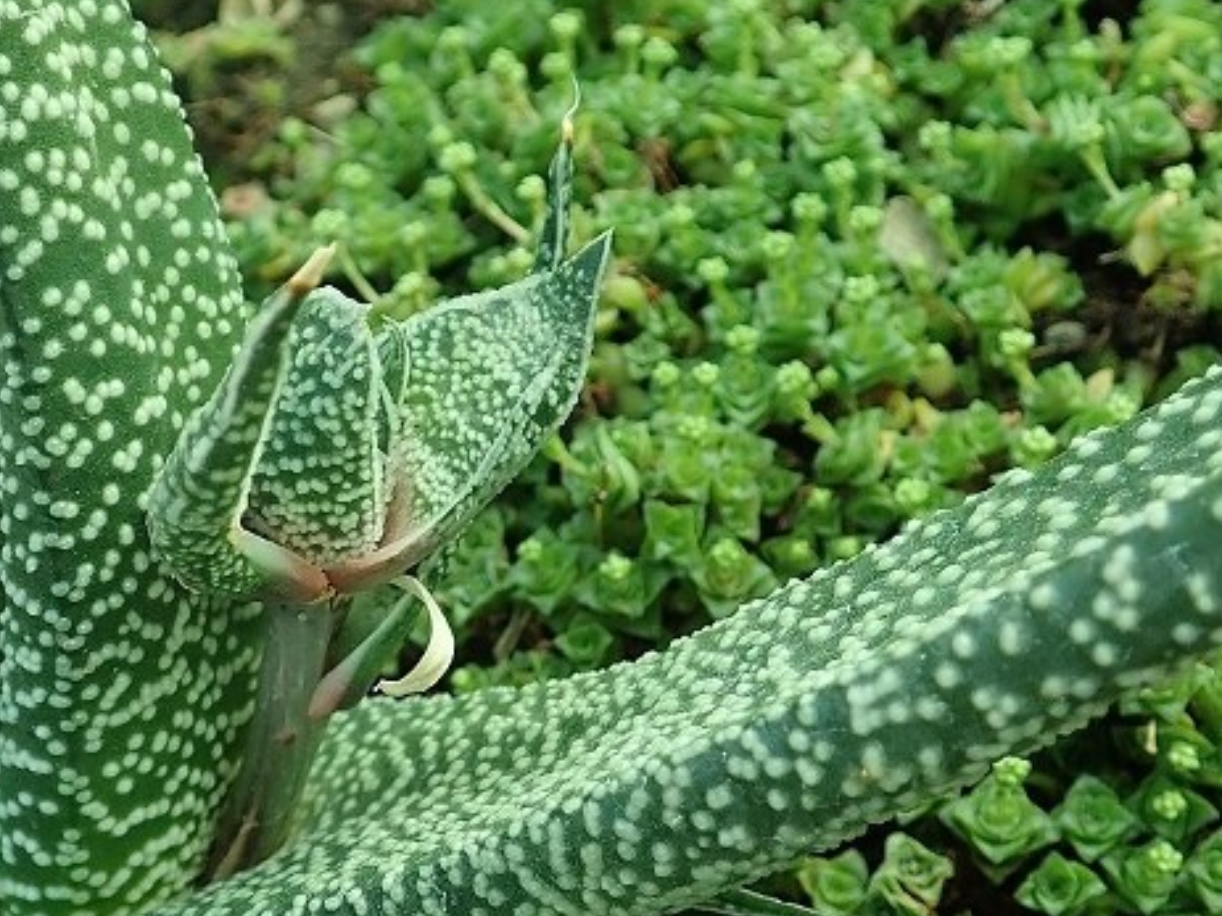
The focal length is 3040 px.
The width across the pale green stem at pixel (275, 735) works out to 0.7 cm.
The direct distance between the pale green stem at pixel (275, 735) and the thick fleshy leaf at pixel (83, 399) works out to 4.8 cm.
